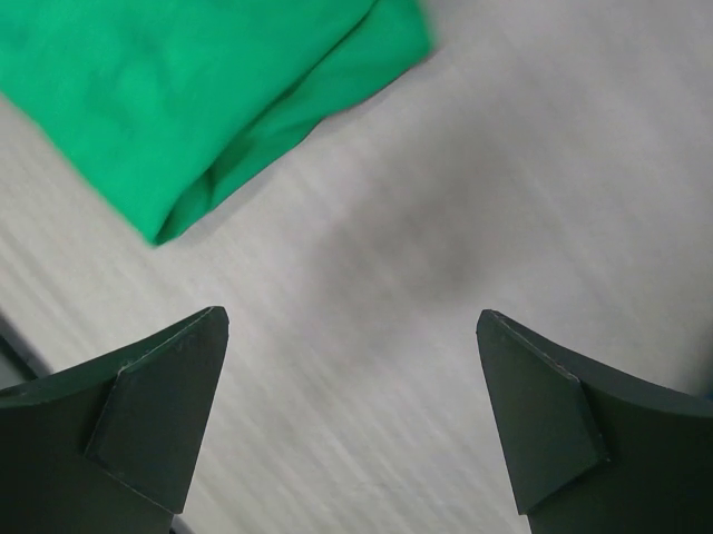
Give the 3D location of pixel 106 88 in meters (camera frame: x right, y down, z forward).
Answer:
(-0.113, -0.080, 0.194)

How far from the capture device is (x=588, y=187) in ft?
0.707

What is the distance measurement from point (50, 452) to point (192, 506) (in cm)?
24.6

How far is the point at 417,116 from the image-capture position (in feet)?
0.711

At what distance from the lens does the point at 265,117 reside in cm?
20.1

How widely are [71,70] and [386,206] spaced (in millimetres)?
157

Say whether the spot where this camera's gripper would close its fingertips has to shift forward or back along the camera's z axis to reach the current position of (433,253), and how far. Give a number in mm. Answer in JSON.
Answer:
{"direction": "forward", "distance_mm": 79}

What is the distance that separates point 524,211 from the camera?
0.220m

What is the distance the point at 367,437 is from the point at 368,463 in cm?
1.7

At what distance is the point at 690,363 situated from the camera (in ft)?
0.744

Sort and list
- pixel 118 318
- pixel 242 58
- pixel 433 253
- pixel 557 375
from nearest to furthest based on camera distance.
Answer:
pixel 557 375 → pixel 242 58 → pixel 433 253 → pixel 118 318

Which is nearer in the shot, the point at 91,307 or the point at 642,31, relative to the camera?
the point at 642,31

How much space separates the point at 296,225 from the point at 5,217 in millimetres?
169

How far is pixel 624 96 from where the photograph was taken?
207 mm

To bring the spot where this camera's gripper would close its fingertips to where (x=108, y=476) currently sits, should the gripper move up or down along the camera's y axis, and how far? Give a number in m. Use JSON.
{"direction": "down", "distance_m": 0.021}

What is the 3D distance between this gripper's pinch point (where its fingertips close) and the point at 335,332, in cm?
9.4

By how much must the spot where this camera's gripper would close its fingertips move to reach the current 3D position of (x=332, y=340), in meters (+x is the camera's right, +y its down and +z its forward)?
(-0.011, 0.023, 0.093)

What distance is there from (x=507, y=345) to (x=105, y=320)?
0.230m

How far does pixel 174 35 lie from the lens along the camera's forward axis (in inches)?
7.47

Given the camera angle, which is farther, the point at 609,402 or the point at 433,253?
the point at 433,253

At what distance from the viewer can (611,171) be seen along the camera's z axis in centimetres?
21.3

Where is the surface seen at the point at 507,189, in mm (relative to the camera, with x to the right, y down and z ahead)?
(75, -39, 219)

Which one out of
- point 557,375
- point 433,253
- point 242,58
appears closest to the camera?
point 557,375

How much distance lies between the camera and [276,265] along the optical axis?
0.237 metres

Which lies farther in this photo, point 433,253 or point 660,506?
point 433,253

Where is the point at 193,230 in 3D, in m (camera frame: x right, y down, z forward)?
(-0.090, -0.020, 0.238)

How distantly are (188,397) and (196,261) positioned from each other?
13.7 centimetres
